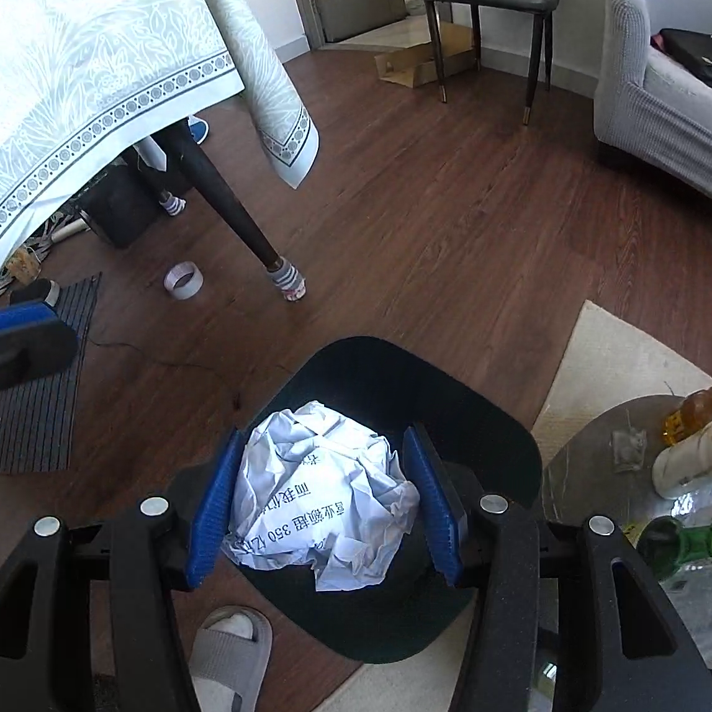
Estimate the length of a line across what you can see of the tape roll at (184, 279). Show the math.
Actual size ~ 8.4 cm
Edges: (170, 294), (197, 267)
Size in pixels = sqrt((197 - 170)**2 + (294 - 267)**2) = 38 px
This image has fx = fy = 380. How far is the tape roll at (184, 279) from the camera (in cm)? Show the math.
Depth = focal length * actual size / size in pixels = 380 * 8.4 / 38 = 84.0 cm
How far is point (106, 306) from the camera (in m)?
0.86
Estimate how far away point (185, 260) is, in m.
0.88
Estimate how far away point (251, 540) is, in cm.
8.2
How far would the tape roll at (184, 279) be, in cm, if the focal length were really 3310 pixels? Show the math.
Depth = focal length * actual size / size in pixels = 3310 * 8.4 / 38 = 731.7 cm
